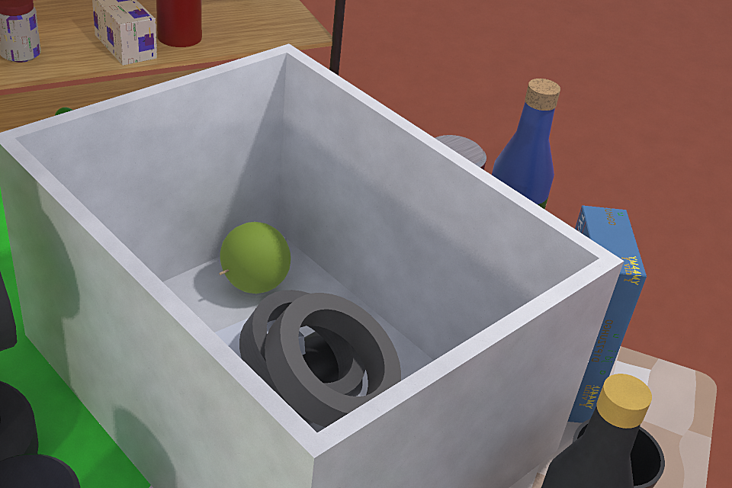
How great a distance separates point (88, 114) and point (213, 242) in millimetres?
230

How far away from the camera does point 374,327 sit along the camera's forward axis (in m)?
0.75

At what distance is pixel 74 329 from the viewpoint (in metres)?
0.78

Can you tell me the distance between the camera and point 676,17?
11.285 ft

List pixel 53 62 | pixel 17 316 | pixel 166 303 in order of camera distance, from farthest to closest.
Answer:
pixel 53 62 > pixel 17 316 > pixel 166 303

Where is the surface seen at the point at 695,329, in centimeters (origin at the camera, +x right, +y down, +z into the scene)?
(73.2, 18.9, 212.1)

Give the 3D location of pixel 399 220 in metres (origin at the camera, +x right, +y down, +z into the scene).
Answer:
(0.031, -0.021, 0.874)

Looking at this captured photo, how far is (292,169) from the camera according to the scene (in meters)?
0.98

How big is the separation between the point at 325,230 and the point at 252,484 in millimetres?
395

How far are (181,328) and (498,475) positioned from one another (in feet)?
1.01

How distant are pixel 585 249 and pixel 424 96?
2.14 meters

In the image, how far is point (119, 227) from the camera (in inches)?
34.71

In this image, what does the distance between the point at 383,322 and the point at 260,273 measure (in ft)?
0.44

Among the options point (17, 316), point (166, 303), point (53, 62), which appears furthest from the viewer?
point (53, 62)

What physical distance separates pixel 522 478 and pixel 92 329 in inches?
14.98

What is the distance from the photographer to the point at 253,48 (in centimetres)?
171.9

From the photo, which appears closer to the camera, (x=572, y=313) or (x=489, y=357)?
(x=489, y=357)

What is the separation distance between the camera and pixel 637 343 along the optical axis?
2.06 metres

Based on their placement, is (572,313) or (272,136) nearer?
(572,313)

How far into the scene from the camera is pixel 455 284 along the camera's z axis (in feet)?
2.78

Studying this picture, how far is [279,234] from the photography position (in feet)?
3.08

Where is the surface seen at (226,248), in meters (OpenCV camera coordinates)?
(-0.137, 0.005, 0.930)
